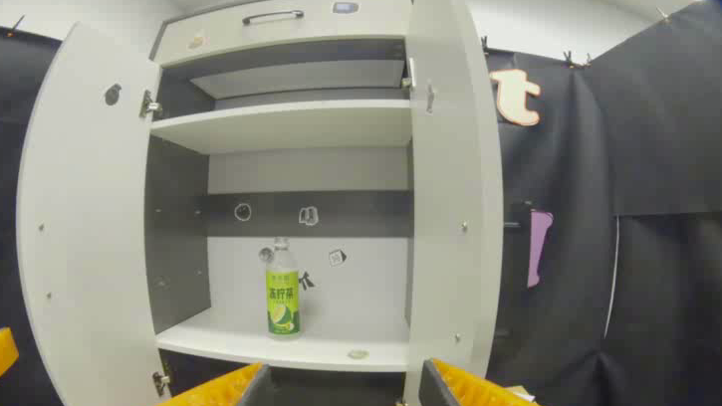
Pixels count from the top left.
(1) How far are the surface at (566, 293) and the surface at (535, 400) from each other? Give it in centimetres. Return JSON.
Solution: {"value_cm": 50.0}
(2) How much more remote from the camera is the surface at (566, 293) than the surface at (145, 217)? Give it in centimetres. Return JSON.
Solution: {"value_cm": 43.1}
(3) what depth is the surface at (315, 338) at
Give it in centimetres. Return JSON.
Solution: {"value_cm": 54.4}
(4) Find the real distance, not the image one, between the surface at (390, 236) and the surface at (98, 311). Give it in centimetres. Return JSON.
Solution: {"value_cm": 58.7}
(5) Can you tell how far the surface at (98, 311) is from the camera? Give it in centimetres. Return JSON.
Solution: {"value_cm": 32.2}
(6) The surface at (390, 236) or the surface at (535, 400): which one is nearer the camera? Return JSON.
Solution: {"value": "surface at (390, 236)"}
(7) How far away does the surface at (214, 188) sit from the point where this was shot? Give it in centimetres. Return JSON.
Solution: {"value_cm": 72.1}
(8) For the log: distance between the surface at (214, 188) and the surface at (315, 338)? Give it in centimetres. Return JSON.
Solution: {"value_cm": 46.7}
